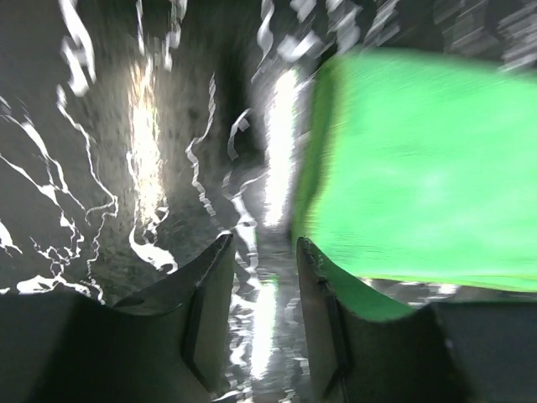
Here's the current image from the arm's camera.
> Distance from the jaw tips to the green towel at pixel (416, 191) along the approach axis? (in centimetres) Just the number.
5.9
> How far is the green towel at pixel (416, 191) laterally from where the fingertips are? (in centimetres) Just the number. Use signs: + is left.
-9.5
